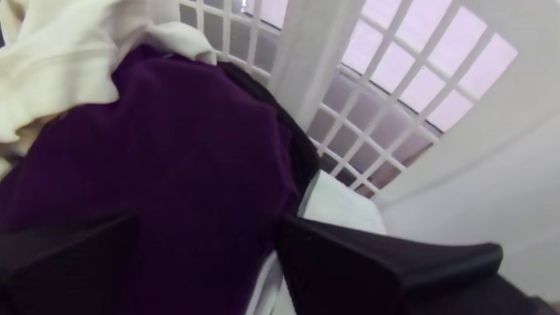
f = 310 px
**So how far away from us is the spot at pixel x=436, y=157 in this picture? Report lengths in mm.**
The depth is 181 millimeters.

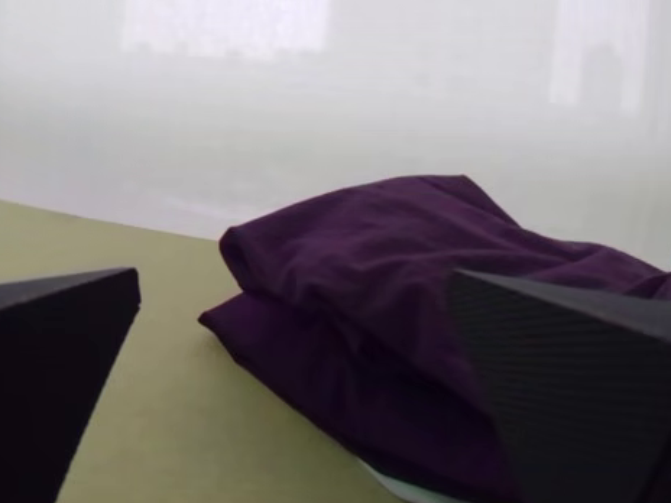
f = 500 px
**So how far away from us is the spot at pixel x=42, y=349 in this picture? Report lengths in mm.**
The depth is 69 millimeters.

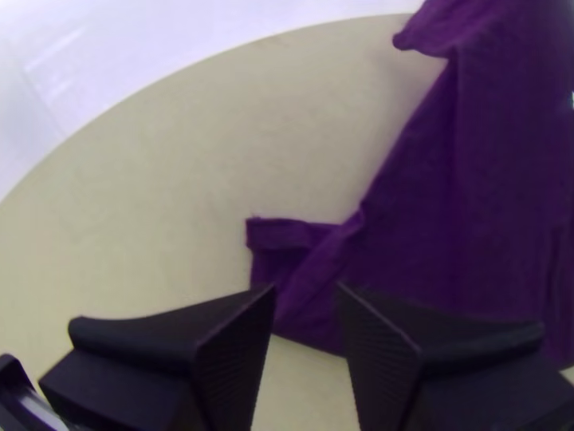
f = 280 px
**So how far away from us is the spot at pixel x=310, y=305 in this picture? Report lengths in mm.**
The depth is 186 millimeters.

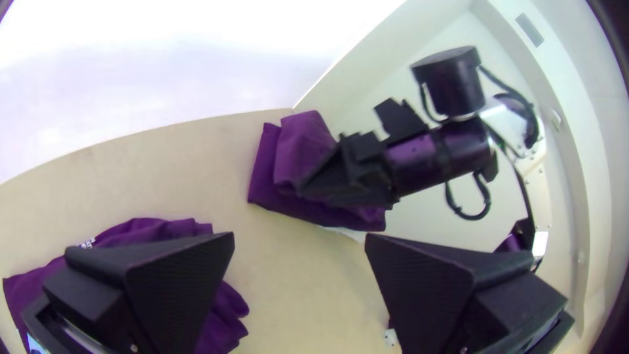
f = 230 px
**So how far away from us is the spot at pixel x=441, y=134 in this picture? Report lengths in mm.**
The depth is 180 millimeters.

